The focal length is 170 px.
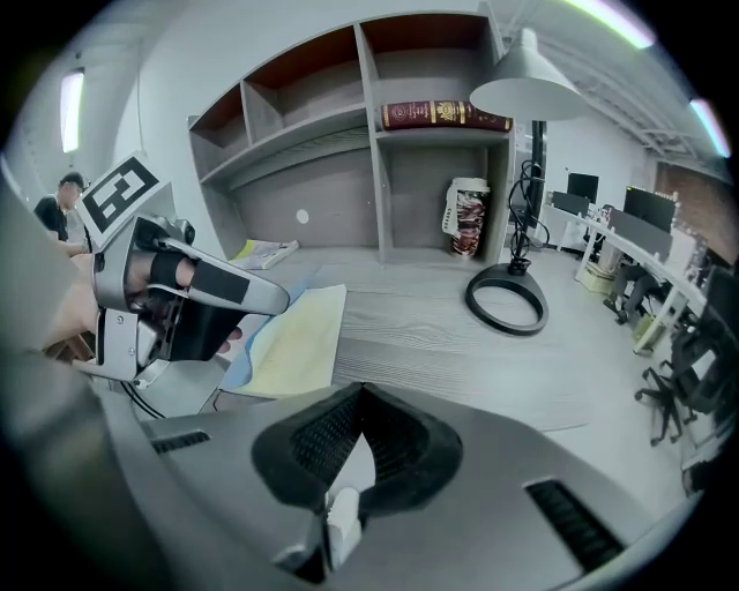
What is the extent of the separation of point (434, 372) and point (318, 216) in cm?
54.3

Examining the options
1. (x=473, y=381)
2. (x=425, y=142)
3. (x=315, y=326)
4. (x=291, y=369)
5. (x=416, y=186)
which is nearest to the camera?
(x=473, y=381)

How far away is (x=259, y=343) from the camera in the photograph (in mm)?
233

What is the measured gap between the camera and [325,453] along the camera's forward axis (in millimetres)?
64

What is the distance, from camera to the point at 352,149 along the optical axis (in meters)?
0.366

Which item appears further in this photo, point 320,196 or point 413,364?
point 320,196

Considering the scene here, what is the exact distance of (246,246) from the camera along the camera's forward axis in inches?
24.79

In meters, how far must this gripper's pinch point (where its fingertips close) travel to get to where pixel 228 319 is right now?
0.117

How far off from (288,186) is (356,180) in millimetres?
237

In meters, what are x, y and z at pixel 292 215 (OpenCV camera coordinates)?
(-0.252, -0.288, 0.543)

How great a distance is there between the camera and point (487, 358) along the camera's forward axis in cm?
17.4

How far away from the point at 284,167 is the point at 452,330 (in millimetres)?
612

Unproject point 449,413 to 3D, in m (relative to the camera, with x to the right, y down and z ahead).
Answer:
(0.038, 0.053, 0.066)

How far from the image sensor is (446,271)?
0.349m

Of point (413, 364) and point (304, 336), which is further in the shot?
point (304, 336)

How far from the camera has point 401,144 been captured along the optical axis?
0.307 m

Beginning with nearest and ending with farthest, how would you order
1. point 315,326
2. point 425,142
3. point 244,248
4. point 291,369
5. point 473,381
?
point 473,381 < point 291,369 < point 315,326 < point 425,142 < point 244,248

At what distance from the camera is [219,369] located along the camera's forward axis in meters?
0.196

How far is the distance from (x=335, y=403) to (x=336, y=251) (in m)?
0.493

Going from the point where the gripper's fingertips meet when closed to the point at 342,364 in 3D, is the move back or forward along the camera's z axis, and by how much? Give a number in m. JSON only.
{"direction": "forward", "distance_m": 0.089}

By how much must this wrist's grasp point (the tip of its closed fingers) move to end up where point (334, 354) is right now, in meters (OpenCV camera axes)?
(-0.031, 0.017, 0.100)

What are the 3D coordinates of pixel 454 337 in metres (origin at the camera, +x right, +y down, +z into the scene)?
(0.115, 0.051, 0.208)

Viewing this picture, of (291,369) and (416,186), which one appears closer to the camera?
(291,369)

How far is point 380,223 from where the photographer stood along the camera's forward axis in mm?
351

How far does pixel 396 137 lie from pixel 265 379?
17.42 inches

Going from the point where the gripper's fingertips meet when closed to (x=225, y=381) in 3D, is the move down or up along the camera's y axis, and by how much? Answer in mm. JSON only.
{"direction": "down", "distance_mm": 55}

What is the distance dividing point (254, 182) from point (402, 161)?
510 mm
